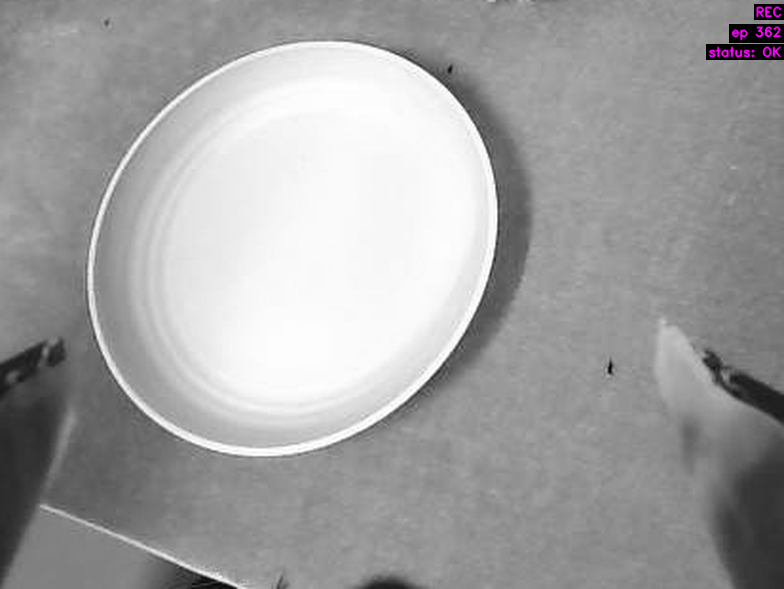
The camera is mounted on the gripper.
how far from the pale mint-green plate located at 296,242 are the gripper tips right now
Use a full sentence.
The straight-line distance between the gripper tips and the pale mint-green plate located at 296,242 is 28.0 centimeters.
